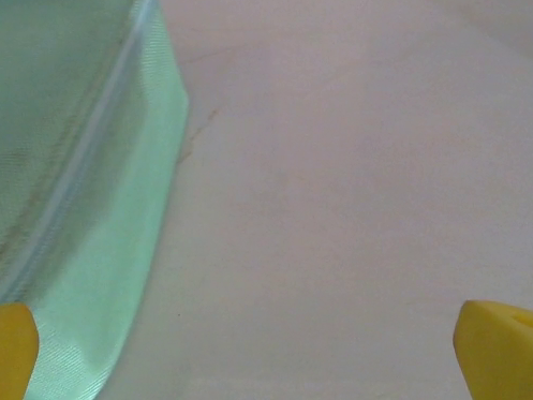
Measured from the fingertips, the case at 10,147 is 4.1 inches away.
